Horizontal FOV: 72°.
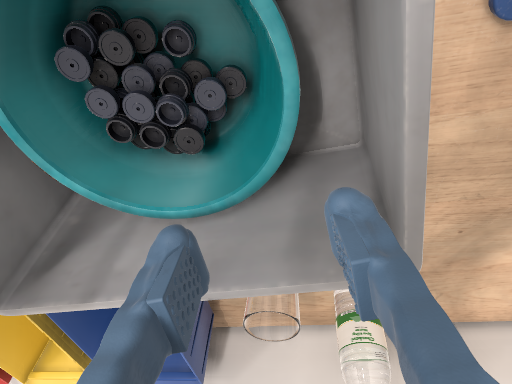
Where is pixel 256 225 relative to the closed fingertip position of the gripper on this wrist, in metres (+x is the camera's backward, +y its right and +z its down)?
(-0.204, -0.003, 0.013)

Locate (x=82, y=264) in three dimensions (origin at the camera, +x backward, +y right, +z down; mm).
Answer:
(-361, -178, 74)

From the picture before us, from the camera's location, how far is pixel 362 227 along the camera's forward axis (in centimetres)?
10.7

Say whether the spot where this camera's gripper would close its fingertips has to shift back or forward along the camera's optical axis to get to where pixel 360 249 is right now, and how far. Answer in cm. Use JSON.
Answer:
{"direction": "back", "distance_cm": 3.7}

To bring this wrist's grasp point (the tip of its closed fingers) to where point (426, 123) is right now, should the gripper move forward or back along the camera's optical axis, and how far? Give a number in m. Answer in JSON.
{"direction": "forward", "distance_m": 0.046}

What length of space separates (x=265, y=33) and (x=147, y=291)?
220 mm

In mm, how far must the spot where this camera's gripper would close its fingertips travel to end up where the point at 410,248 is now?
147

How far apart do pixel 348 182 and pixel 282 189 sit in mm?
67

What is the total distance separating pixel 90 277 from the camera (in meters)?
0.343

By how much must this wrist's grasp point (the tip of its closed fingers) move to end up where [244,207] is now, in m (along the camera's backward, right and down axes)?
(-0.229, -0.015, -0.003)

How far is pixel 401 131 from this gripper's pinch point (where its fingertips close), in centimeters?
10.7

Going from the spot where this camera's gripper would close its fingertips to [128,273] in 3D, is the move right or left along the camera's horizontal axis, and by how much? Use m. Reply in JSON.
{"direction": "left", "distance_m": 0.124}

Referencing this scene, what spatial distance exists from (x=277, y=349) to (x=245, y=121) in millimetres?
444

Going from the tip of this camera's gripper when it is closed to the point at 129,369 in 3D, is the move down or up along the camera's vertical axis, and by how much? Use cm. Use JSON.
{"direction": "down", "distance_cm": 2.4}

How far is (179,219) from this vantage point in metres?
0.376

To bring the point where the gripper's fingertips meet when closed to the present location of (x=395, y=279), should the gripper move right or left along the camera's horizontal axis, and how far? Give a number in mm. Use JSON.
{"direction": "right", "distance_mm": 31}

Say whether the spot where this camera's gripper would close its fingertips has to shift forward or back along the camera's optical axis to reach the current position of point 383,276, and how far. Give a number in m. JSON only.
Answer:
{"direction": "back", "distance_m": 0.047}

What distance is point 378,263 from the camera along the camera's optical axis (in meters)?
0.091

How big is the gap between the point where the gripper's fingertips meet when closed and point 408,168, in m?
0.109

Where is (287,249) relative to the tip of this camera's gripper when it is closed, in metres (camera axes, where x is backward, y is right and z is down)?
(-0.171, 0.024, 0.031)
